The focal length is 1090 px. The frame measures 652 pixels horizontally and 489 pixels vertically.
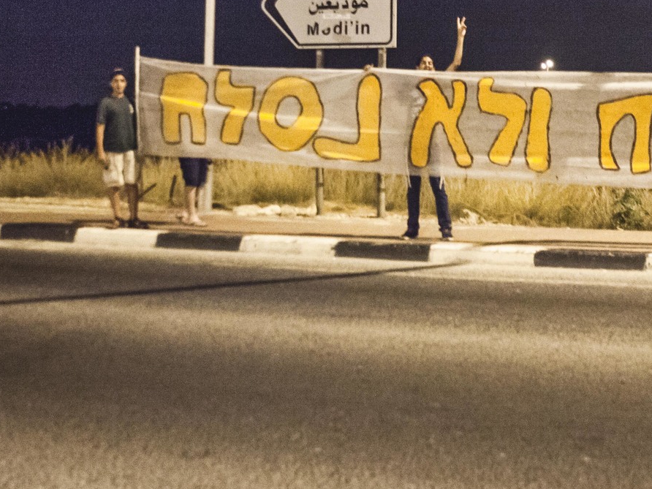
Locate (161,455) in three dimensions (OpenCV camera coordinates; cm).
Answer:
(-62, 82, 469)

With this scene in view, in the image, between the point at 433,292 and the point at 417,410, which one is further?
the point at 433,292

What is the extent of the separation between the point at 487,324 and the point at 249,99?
7.03 m

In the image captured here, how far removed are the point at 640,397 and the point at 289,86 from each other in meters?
8.67

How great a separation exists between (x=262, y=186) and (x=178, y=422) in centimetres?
1161

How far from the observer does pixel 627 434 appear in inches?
182

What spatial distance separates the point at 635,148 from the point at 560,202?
116 inches

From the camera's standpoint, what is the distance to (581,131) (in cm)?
1158

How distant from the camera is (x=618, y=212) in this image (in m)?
13.5

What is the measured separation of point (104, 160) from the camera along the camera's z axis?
1271cm

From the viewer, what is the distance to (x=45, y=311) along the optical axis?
7902mm

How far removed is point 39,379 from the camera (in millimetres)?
5992

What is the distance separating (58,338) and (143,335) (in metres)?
0.47

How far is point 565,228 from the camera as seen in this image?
13.3m

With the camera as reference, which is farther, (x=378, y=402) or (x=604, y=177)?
(x=604, y=177)

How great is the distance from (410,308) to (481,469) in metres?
3.46

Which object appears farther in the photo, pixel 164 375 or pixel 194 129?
pixel 194 129

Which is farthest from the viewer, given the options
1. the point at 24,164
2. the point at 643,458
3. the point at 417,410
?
the point at 24,164

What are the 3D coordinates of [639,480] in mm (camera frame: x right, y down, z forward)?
(1158, 877, 4047)

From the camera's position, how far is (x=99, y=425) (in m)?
5.17

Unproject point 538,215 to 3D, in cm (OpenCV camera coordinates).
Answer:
(273, -35, 1403)

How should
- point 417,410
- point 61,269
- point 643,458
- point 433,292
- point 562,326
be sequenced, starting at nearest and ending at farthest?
point 643,458
point 417,410
point 562,326
point 433,292
point 61,269

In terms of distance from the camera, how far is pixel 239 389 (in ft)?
18.7
